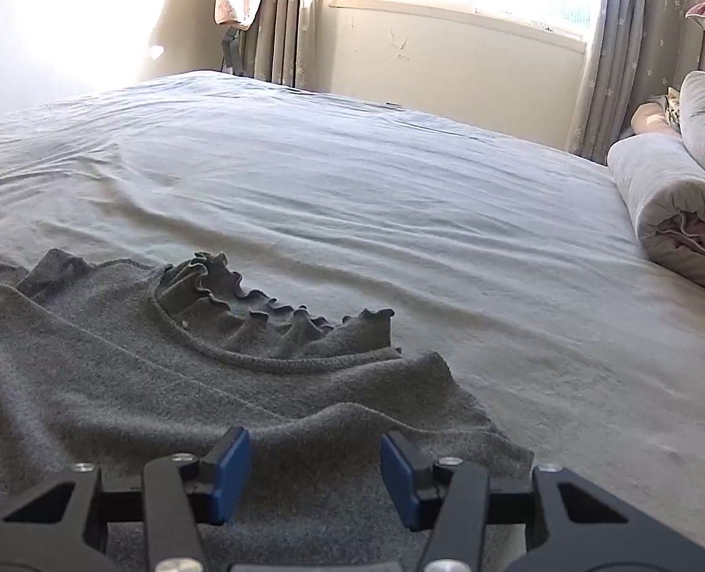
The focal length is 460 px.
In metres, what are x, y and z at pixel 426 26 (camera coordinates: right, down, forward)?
(0.401, -1.344, 2.076)

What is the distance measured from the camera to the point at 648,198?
487 mm

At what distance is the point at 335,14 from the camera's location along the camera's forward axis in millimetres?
2206

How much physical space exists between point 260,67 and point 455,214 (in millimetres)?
2222

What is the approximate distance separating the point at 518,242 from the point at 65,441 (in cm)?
42.6

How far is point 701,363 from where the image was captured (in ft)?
0.97

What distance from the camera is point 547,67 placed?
75.92 inches

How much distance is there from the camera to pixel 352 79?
2.33 metres

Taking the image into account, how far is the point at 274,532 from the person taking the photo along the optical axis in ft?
0.47

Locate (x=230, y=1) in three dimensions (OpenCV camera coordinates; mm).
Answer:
(-570, -1451, 1930)

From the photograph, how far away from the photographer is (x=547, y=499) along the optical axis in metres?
0.07

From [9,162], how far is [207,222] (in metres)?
0.42

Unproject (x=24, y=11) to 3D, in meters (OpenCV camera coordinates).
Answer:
(-1.222, -1.120, 1.197)

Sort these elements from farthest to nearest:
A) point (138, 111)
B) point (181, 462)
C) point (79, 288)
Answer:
1. point (138, 111)
2. point (79, 288)
3. point (181, 462)

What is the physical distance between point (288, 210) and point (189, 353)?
9.19 inches

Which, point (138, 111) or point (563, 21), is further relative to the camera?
point (563, 21)

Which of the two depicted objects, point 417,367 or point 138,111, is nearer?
point 417,367

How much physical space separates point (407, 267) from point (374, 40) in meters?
2.26

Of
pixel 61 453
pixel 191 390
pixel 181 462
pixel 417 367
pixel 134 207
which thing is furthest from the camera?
pixel 134 207

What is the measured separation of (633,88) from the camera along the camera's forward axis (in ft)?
5.56

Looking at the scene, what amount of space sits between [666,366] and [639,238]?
27.5 centimetres

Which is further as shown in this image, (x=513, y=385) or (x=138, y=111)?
(x=138, y=111)

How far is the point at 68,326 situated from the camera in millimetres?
221
